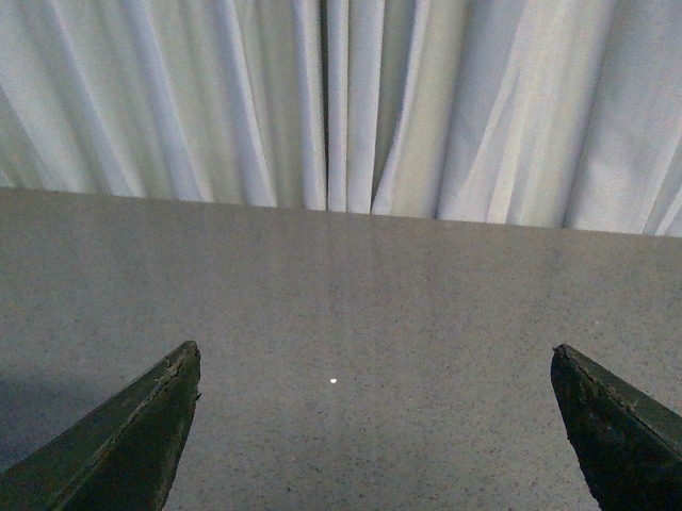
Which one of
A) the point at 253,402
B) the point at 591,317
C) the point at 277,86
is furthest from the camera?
the point at 277,86

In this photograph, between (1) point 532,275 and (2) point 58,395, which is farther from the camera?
(1) point 532,275

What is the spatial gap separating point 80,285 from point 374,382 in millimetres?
397

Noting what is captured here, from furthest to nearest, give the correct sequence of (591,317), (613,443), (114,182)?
(114,182) → (591,317) → (613,443)

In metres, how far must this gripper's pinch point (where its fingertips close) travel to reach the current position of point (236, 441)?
0.284

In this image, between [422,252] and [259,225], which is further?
[259,225]

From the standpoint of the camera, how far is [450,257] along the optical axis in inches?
22.32

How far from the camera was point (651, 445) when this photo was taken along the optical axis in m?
0.070

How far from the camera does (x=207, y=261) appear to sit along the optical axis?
576 millimetres

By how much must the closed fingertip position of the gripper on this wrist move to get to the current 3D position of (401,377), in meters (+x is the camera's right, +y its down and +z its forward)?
(0.047, 0.086, 0.291)

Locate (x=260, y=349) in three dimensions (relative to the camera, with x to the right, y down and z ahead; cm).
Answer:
(-8.2, 9.0, 42.8)

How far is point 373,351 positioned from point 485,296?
16.1 centimetres

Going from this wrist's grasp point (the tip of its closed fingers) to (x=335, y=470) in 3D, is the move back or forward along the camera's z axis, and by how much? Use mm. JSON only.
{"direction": "forward", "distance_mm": 216}

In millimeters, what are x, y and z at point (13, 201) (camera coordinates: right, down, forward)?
(-591, -106, 757)

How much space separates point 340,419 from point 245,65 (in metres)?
0.485

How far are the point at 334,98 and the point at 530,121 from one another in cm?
26.2

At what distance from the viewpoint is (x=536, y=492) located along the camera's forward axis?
299mm

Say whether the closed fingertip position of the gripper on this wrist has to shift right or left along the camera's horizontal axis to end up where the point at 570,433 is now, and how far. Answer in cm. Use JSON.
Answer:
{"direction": "right", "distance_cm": 4.2}

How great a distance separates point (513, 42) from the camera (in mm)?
478

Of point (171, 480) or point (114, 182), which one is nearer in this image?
point (171, 480)

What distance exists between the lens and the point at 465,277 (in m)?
0.527

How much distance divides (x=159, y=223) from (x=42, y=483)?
0.672 metres

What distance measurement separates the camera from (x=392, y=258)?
57.1cm

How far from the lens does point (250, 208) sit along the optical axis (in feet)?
2.342

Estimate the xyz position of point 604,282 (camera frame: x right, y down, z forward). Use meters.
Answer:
(0.318, 0.027, 0.509)

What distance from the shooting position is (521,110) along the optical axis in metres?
0.529

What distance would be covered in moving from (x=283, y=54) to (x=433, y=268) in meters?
0.364
